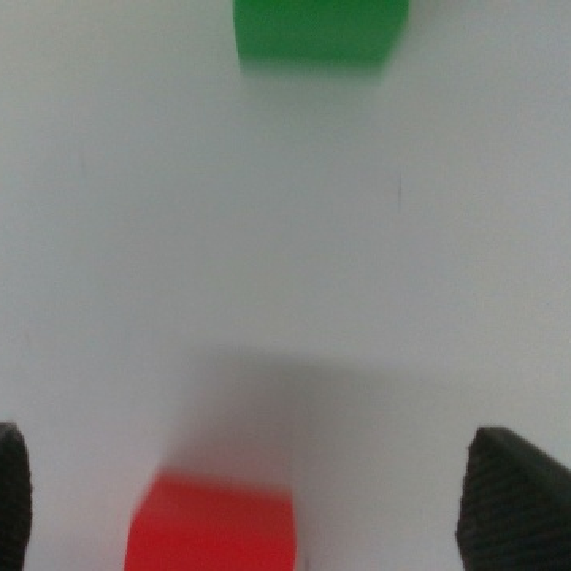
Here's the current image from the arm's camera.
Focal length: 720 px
need to line the fingers up with the green cube near (319,32), which way, left or right?
right
how much further does the gripper need to advance to be level with the green cube near (319,32)
I need it in centimeters.
13.9
in gripper frame, up/down to the green cube near (319,32)? I need it in centimeters. Positive means up.
6.9
